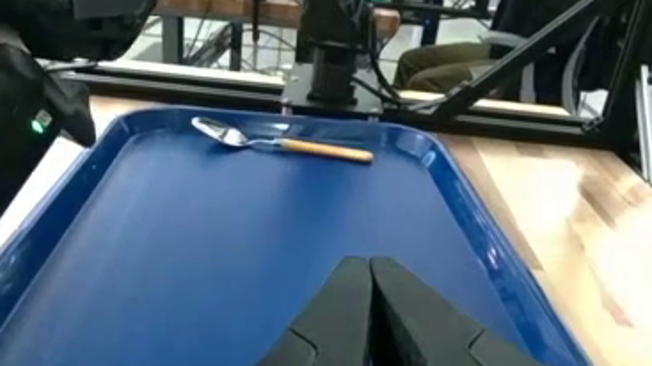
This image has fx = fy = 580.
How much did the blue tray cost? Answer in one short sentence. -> The photo doesn't show what the tray cost, so I can't tell.
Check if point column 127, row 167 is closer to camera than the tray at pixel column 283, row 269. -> No.
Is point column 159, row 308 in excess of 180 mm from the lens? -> Yes.
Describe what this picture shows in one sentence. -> A dark gripper points toward a blue tray holding a metal utensil with a wooden-looking handle, on a light wood table with black framing and a seated person behind it.
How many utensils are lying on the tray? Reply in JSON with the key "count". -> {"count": 1}
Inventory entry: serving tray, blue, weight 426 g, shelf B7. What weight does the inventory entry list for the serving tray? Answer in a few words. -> 426 g
